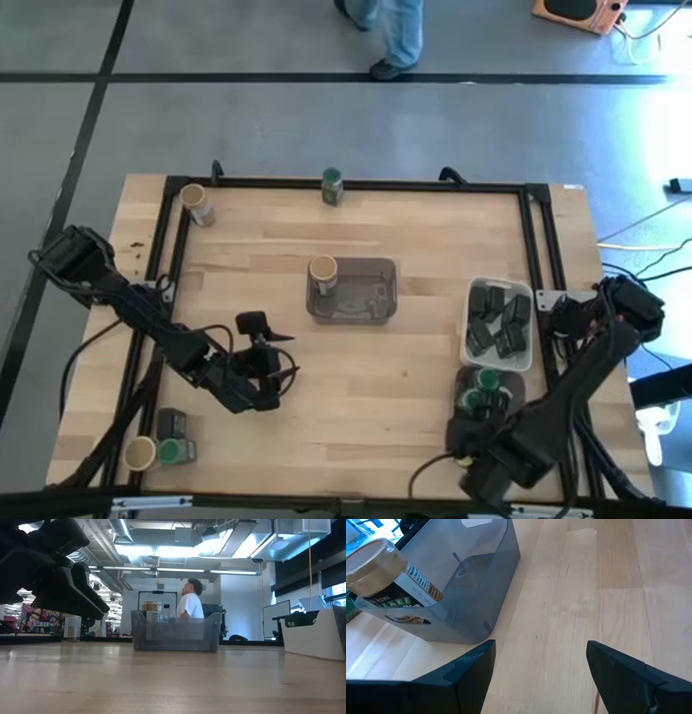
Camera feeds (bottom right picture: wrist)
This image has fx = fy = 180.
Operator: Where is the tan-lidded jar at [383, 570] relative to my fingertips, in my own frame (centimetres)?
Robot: left: 13.4, up: 4.2, forward: 6.4
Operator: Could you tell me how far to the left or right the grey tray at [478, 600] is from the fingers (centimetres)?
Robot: left: 5.3
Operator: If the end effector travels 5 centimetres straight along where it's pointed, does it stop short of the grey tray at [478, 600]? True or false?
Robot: True.
